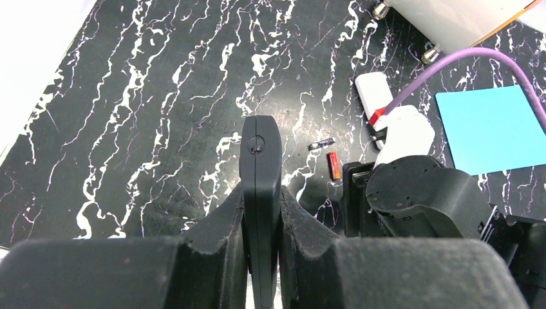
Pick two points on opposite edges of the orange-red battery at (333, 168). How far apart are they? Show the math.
Actual size ≈ 4.4 cm
Edges: (331, 152), (336, 180)
Size in the image = √((336 - 331)² + (180 - 152)²) = 28 px
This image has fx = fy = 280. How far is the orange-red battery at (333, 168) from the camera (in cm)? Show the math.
Depth = focal length · actual size / size in the image = 280 · 4.4 / 28 = 44.0 cm
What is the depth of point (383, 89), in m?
0.472
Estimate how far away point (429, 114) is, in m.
0.504
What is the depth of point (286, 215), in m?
0.102
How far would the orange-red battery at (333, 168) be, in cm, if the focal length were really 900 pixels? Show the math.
Depth = focal length · actual size / size in the image = 900 · 4.4 / 28 = 141.4 cm
